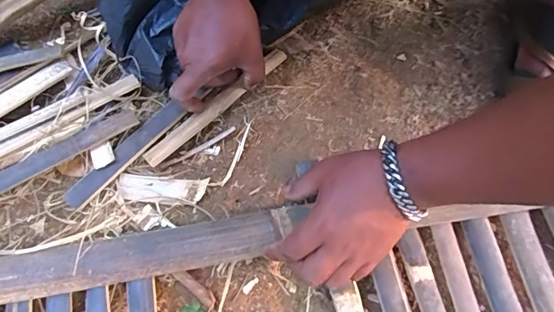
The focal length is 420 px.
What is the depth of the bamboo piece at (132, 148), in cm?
46.7
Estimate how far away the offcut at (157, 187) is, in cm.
46.1
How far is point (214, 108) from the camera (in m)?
0.485
